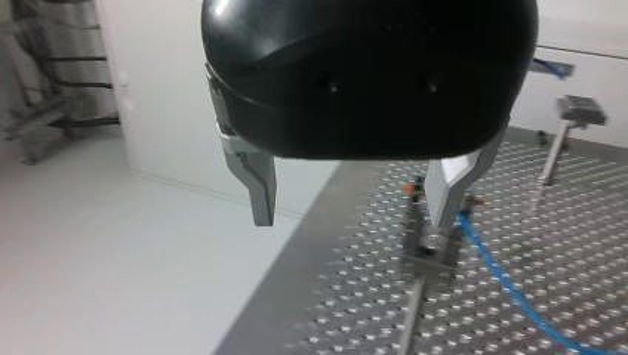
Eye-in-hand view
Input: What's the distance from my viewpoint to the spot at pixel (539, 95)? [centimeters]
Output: 110.3 centimeters
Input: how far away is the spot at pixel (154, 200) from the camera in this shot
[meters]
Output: 1.665 meters
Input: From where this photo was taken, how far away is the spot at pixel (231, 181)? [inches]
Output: 63.9 inches
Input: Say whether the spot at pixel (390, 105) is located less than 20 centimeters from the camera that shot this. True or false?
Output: true
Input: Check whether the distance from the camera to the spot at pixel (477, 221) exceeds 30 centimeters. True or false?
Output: true
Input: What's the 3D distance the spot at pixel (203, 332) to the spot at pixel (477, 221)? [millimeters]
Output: 933 millimeters
